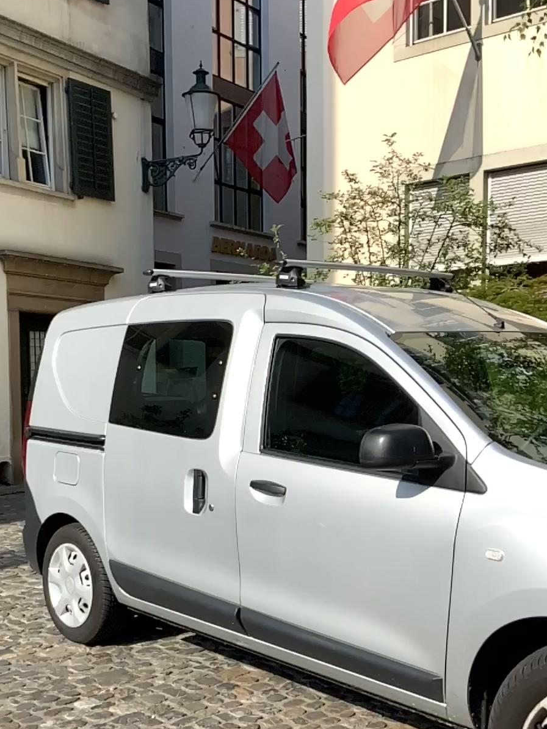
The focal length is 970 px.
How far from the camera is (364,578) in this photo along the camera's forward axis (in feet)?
10.8

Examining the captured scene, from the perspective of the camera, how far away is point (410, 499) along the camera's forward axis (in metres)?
3.17

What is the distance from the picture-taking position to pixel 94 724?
367 centimetres

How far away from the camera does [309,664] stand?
3.96 meters

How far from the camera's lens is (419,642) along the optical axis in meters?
3.12

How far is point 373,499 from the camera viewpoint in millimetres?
3284

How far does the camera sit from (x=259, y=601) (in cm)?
371

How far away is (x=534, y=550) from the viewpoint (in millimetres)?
2799

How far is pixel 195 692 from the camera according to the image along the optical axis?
4.01 m
